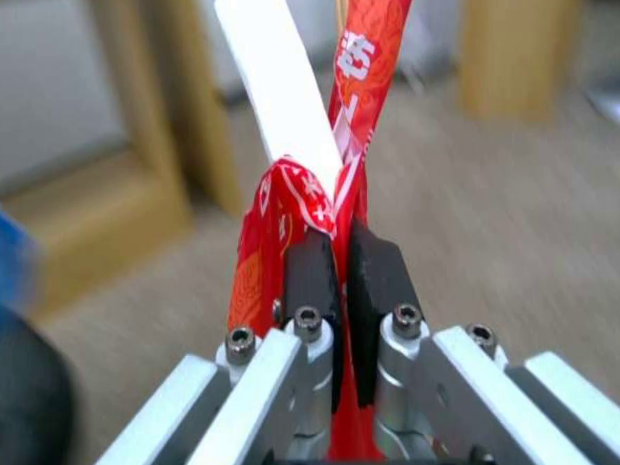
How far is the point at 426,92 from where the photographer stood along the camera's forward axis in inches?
44.41

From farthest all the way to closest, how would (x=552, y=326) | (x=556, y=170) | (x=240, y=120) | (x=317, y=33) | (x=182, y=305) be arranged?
(x=317, y=33) > (x=240, y=120) > (x=556, y=170) > (x=182, y=305) > (x=552, y=326)

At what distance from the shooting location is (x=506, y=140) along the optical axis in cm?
80.9

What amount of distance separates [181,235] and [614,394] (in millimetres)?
714

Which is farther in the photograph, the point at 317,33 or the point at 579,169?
the point at 317,33

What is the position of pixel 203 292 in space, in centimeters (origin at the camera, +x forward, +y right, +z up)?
(58.3, -18.6, -7.8)

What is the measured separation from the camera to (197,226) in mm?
737

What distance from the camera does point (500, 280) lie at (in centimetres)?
50.5

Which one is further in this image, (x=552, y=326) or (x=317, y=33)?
(x=317, y=33)

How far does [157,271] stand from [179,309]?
0.116 meters

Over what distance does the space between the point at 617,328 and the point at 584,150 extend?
0.422m

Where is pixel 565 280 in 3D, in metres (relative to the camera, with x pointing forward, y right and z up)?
(0.490, 0.366, -0.051)

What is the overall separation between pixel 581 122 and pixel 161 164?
96.3 centimetres

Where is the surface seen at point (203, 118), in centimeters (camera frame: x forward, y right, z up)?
(67.6, -21.5, 17.1)

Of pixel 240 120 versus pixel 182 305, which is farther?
pixel 240 120

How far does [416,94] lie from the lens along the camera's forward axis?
1131 mm

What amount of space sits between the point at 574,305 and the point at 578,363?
8.3 centimetres

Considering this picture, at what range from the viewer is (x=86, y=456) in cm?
40.3

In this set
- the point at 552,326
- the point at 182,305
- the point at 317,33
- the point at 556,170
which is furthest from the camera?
the point at 317,33

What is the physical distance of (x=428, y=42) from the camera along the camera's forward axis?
118.7 centimetres

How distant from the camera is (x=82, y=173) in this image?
79.6cm

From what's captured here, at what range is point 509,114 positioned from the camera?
892 mm

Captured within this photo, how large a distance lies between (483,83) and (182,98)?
0.755 metres
